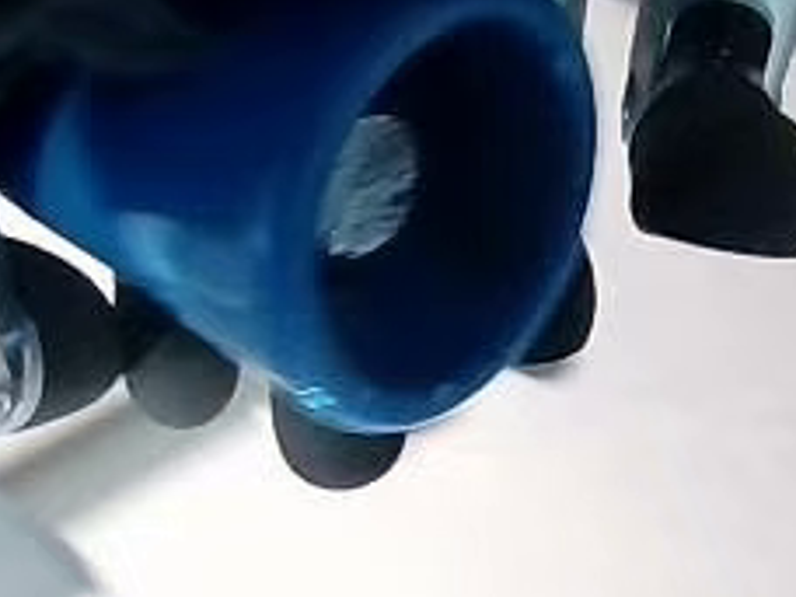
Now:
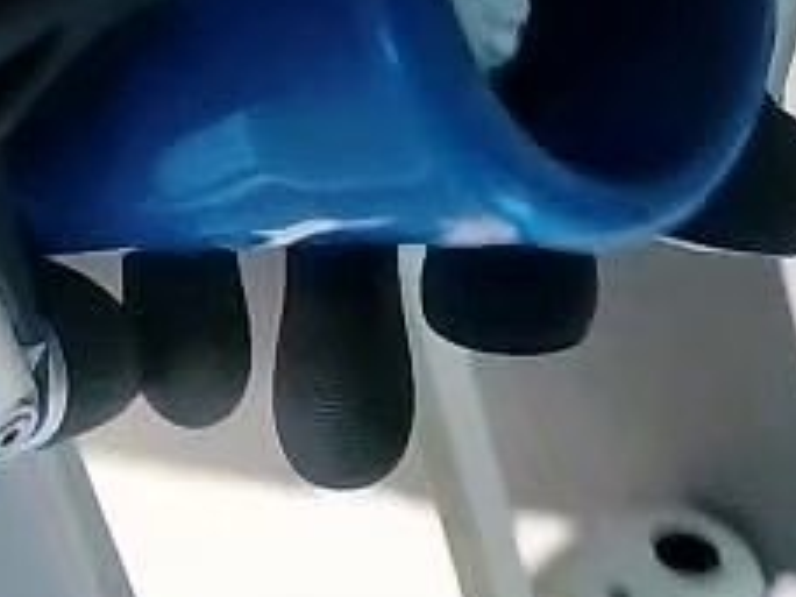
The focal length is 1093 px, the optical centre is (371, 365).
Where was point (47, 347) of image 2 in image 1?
on the gripper
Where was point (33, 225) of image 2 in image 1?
on the gripper
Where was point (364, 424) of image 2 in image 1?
moved
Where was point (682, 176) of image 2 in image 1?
on the gripper
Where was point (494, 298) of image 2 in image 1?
moved
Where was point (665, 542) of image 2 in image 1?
hidden
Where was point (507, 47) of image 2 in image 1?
moved
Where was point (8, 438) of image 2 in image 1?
on the gripper
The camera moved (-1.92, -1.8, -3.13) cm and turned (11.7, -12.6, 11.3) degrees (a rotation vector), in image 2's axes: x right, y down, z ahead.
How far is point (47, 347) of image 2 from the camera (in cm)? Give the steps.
In image 1: it moves with the camera, so can't triangulate
Depth ≈ 10.4 cm
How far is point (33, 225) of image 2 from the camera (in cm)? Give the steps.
In image 1: it moves with the camera, so can't triangulate
Depth ≈ 9.7 cm
